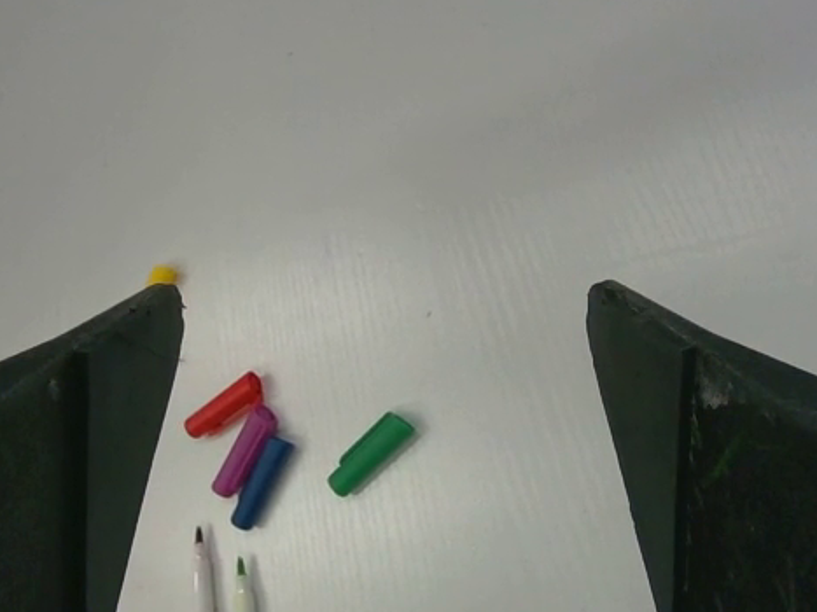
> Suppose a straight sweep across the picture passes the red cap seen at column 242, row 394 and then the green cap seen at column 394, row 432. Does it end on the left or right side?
right
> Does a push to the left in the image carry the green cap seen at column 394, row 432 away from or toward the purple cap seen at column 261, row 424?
toward
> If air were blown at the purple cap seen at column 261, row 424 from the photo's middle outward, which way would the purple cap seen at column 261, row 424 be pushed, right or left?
left
